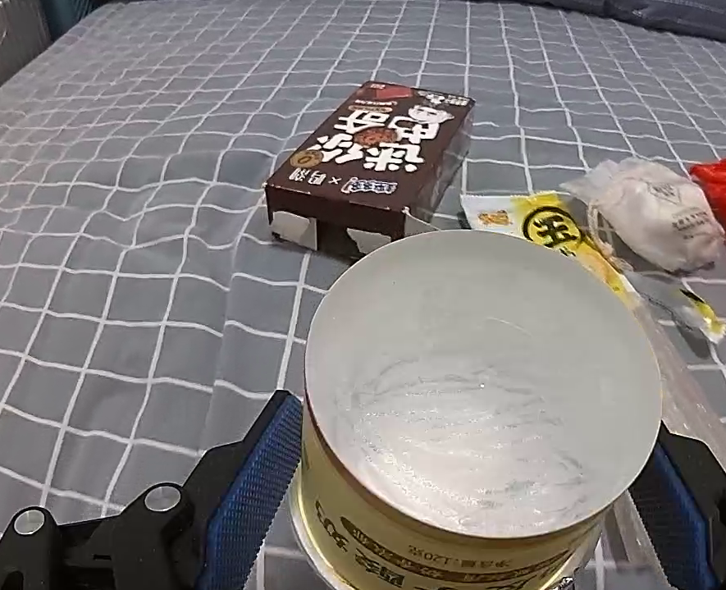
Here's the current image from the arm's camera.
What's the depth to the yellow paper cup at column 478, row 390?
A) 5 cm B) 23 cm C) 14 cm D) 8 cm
D) 8 cm
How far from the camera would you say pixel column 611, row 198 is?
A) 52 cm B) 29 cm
B) 29 cm
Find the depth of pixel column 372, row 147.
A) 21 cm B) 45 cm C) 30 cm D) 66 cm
C) 30 cm
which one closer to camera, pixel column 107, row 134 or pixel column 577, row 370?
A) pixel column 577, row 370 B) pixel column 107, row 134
A) pixel column 577, row 370
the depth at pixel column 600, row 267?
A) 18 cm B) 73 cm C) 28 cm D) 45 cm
C) 28 cm
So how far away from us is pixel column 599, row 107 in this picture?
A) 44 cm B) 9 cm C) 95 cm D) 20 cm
A) 44 cm
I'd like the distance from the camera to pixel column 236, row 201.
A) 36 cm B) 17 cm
A) 36 cm
